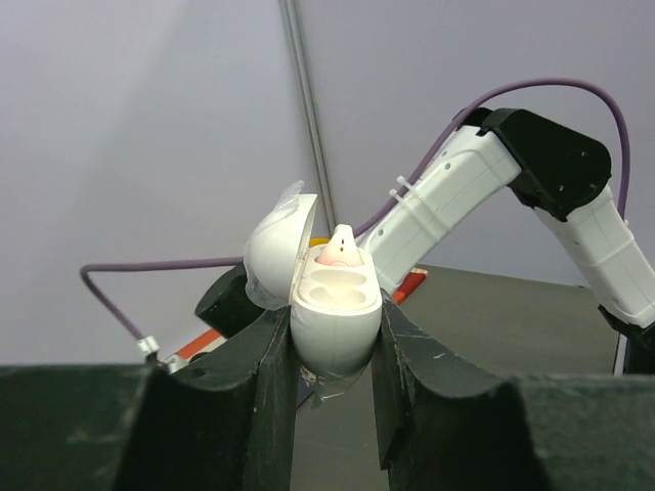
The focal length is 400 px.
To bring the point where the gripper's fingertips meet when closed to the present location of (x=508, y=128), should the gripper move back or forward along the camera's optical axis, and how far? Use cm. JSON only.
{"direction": "forward", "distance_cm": 17.6}

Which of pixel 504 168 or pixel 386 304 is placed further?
pixel 504 168

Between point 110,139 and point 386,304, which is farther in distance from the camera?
point 110,139

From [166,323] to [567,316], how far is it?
30.15 inches

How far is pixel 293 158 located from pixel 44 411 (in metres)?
1.06

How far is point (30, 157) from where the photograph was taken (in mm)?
608

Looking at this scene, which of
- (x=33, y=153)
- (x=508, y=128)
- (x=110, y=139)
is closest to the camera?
(x=508, y=128)

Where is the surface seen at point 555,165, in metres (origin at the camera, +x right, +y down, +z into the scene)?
(0.191, -0.070, 0.341)

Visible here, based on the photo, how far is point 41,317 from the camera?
25.32 inches

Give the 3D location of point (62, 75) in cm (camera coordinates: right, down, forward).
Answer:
(-43.0, -27.3, 63.0)

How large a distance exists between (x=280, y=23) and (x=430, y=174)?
31.66 inches

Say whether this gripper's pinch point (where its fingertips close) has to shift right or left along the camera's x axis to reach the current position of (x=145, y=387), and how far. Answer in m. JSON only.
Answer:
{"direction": "left", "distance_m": 0.017}

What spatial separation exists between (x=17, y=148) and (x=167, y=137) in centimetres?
24.7

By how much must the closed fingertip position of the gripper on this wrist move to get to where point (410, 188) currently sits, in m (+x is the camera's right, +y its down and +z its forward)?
(0.072, -0.073, 0.223)

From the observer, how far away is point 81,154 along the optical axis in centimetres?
66.4

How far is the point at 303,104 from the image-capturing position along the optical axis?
41.68 inches

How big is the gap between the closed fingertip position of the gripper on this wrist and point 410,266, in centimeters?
24.0

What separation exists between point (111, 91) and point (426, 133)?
2.080ft

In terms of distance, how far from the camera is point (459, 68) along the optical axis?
802 mm

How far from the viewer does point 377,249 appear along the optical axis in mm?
369

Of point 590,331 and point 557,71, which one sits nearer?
point 590,331

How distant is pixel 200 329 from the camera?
88.4 cm

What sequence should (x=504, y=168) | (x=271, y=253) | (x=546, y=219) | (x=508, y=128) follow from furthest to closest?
1. (x=546, y=219)
2. (x=504, y=168)
3. (x=508, y=128)
4. (x=271, y=253)

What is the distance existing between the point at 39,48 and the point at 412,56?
67.3cm

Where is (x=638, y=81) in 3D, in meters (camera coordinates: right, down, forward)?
(0.499, -0.269, 0.646)

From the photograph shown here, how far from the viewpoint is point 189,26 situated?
78.8 cm

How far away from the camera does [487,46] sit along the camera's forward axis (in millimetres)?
754
